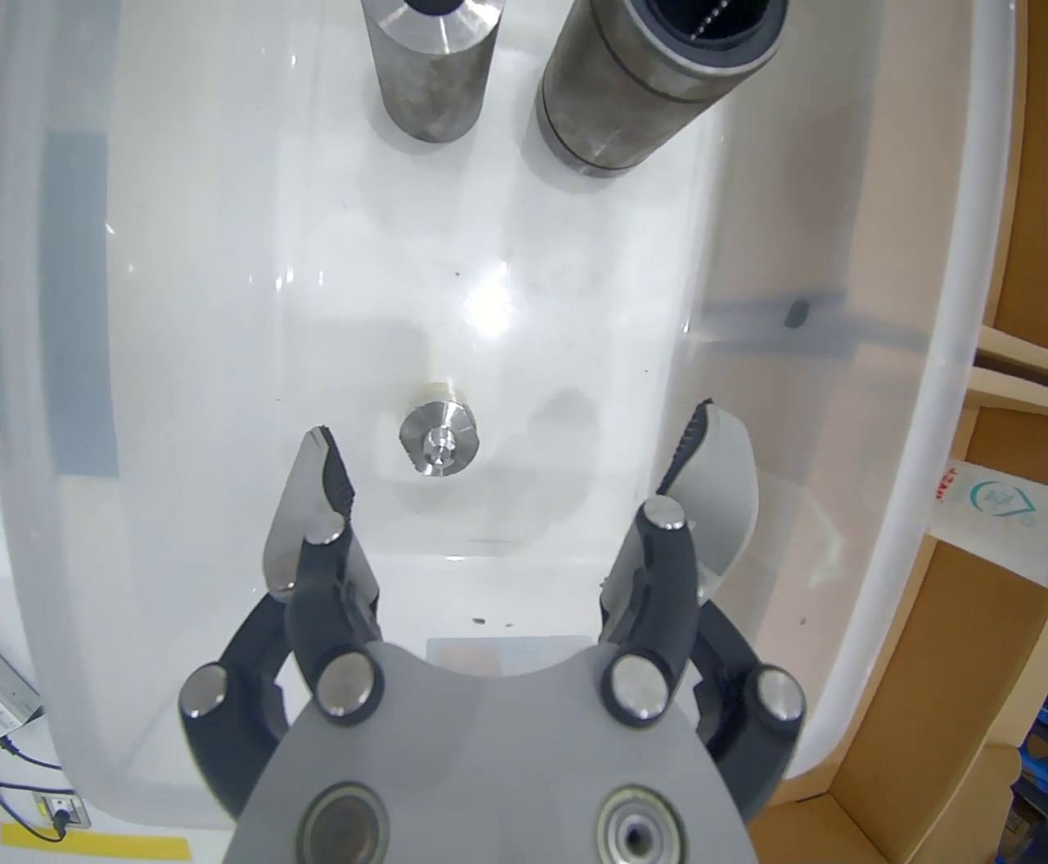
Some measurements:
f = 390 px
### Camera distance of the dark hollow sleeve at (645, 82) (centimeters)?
9.5 cm.

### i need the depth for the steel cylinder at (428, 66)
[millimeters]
103 mm.

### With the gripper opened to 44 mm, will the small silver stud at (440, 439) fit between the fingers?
Yes.

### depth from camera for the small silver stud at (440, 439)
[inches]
4.6 in.

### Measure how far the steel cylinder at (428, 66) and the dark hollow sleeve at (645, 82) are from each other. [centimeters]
5.9 cm.

